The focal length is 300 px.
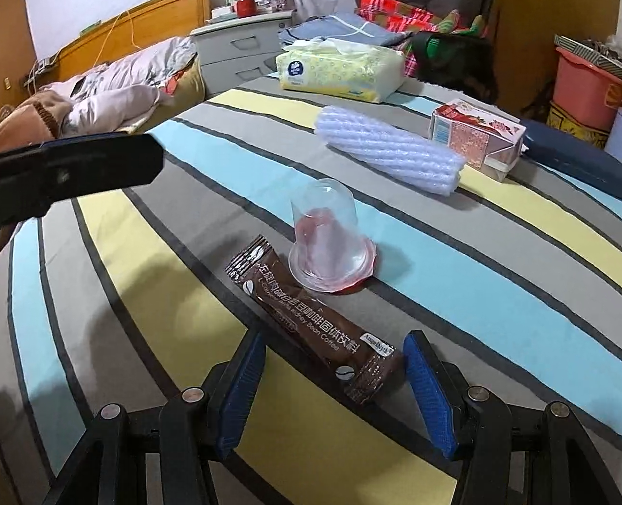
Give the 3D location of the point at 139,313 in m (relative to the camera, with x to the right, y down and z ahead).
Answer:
(-0.092, 0.031, 0.136)

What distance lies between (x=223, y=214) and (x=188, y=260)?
0.038m

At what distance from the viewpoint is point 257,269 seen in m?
0.129

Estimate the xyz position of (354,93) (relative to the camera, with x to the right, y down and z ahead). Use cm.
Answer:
(4.3, -16.7, 27.4)

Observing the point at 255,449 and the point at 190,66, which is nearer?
the point at 255,449

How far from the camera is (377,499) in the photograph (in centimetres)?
7.6

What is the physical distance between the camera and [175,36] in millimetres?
920

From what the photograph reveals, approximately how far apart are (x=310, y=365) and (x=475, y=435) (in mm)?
73

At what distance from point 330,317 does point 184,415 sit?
0.066 metres

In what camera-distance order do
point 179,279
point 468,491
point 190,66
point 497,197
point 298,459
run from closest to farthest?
1. point 468,491
2. point 298,459
3. point 179,279
4. point 497,197
5. point 190,66

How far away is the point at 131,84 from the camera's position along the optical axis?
842 millimetres

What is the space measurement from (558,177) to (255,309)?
0.267m

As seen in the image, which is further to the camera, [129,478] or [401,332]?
[401,332]

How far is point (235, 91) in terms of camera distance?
1.128 ft

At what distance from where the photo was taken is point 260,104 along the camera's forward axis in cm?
29.6

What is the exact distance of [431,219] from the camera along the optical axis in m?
0.161

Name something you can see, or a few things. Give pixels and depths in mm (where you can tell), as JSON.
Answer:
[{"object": "pink carton", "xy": [477, 138], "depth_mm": 178}, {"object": "striped tablecloth", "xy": [506, 292], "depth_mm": 125}, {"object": "brown coffee wrapper", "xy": [312, 315], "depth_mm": 113}, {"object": "yellow tissue pack", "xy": [340, 69], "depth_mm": 262}, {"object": "lilac foam sleeve", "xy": [388, 148], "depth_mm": 174}, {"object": "dark blue case", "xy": [578, 165]}]

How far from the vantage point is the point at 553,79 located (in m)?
0.571
